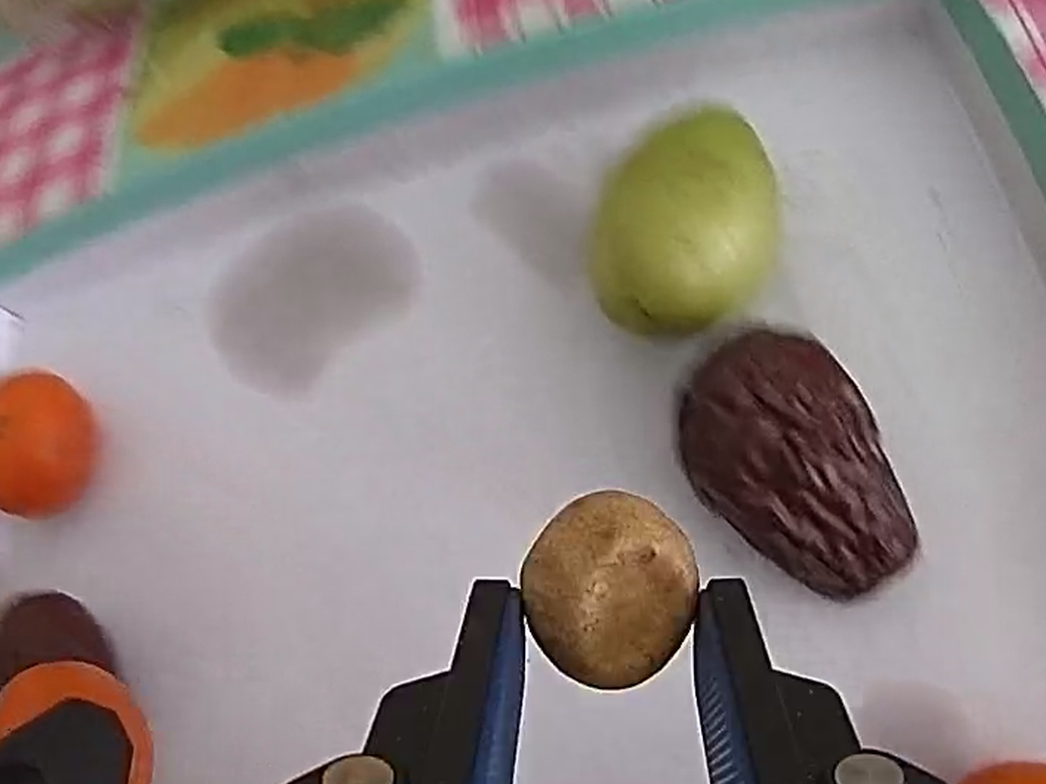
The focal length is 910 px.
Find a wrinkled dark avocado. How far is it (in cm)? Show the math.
Position in the image: (778, 443)
Edge pixels: (720, 345), (867, 590)
Apparent size = √((867 − 720)² + (590 − 345)²) = 286 px
Physical size ≈ 5.3 cm
Depth = focal length × physical size ÷ apparent size = 910 × 5.3 ÷ 286 = 16.9 cm
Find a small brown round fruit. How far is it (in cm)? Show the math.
Position in the image: (605, 576)
Edge pixels: (558, 667), (662, 511)
Apparent size = √((662 − 558)² + (667 − 511)²) = 187 px
Physical size ≈ 2.5 cm
Depth = focal length × physical size ÷ apparent size = 910 × 2.5 ÷ 187 = 12.2 cm
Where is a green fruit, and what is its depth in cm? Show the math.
Position in the image: (688, 222)
Edge pixels: (589, 273), (774, 180)
Apparent size = √((774 − 589)² + (273 − 180)²) = 207 px
Physical size ≈ 4.2 cm
Depth = focal length × physical size ÷ apparent size = 910 × 4.2 ÷ 207 = 18.5 cm
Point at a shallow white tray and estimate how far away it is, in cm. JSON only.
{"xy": [351, 369], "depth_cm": 21.2}
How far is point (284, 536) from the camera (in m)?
0.20
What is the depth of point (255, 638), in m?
0.19
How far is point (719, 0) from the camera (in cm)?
19.9
